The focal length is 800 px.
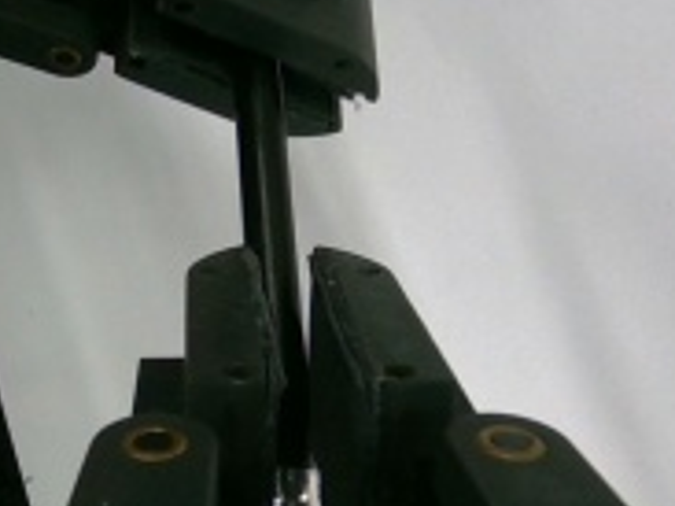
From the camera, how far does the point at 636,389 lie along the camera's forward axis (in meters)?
0.18

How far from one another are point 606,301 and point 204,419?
0.414 ft

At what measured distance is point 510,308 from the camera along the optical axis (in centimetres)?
18.4

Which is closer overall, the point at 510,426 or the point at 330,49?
the point at 510,426

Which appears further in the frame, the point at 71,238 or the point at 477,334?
the point at 71,238

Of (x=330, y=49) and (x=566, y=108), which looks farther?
(x=566, y=108)

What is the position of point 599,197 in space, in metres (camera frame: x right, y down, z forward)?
(0.056, -0.012, 0.185)

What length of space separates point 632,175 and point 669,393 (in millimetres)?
47

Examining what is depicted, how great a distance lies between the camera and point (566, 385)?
179mm

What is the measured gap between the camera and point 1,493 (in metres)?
0.25

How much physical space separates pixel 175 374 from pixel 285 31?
5.5 cm

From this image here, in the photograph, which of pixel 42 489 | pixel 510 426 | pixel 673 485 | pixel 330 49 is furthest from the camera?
pixel 42 489

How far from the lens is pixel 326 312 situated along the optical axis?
0.09m

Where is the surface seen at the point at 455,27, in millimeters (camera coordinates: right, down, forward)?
(27, -53, 197)

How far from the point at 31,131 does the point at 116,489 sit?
171mm

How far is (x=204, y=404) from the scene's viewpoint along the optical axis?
0.07m

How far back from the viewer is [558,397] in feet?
0.59

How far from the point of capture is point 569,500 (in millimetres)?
67

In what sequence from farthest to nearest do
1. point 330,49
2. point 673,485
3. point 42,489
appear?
1. point 42,489
2. point 673,485
3. point 330,49

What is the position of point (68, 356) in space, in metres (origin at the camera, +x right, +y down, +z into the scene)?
(-0.069, 0.027, 0.198)

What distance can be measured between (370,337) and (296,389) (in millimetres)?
16

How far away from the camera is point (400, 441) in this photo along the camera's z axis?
7.8 centimetres

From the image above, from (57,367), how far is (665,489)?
0.14 metres
